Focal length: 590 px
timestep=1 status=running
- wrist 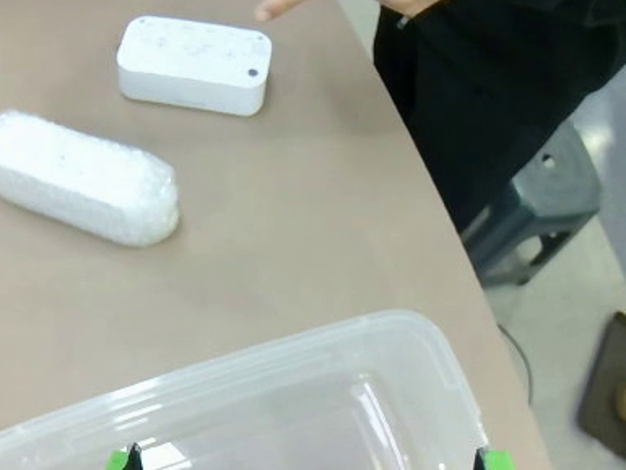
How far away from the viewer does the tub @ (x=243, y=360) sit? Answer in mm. 360 millimeters
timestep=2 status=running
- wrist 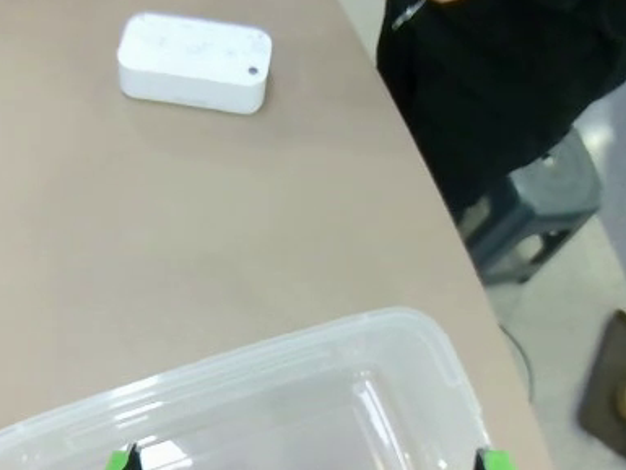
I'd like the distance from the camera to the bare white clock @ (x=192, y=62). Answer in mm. 505 millimeters
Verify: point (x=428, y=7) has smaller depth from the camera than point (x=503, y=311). yes
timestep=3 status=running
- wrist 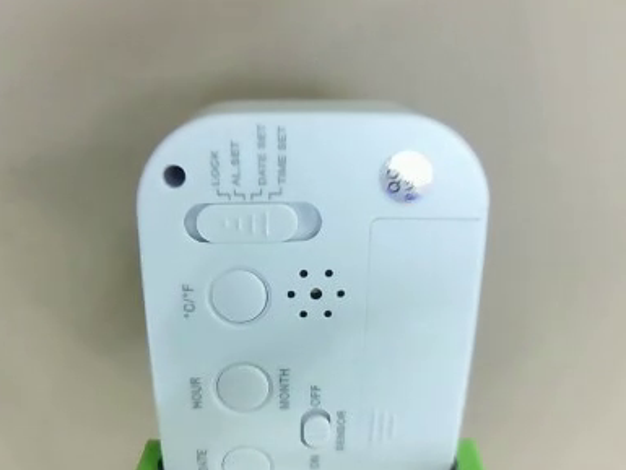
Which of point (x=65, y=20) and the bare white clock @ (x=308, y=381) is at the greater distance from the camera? point (x=65, y=20)
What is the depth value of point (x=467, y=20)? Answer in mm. 190 millimeters
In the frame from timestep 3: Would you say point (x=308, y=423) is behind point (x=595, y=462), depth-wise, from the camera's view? no
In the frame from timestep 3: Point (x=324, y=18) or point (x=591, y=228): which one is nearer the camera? point (x=324, y=18)
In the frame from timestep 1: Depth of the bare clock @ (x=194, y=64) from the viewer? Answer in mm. 504 millimeters
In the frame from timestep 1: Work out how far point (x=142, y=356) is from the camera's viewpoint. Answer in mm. 439 millimeters
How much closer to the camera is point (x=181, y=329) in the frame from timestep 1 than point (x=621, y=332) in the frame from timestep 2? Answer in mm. 1110 millimeters
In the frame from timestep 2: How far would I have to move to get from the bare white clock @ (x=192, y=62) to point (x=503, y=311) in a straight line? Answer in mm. 1252 millimeters
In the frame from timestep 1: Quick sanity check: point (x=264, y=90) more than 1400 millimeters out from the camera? no
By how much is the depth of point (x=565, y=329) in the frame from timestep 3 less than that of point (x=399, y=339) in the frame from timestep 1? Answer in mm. 170 millimeters
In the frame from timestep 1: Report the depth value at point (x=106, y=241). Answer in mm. 472 millimeters
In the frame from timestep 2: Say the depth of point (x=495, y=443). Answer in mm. 462 millimeters
